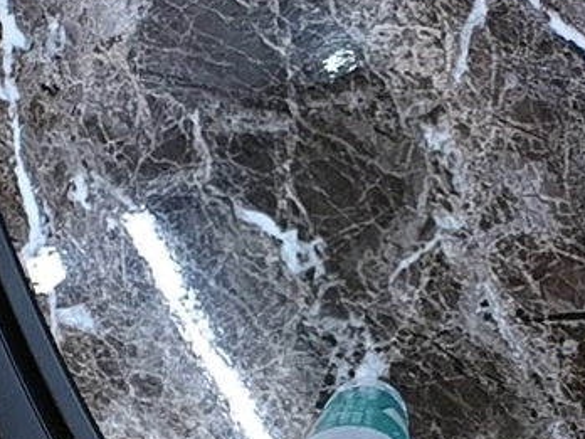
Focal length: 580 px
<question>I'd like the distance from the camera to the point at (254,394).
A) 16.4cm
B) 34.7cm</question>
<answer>A</answer>
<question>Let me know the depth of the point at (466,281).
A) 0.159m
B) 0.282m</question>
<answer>A</answer>
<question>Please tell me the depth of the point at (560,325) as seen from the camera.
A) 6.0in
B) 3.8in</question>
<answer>A</answer>
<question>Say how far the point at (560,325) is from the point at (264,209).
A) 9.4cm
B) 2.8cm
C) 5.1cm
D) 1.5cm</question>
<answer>A</answer>
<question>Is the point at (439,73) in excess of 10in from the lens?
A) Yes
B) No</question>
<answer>B</answer>
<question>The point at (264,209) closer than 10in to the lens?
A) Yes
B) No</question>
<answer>A</answer>
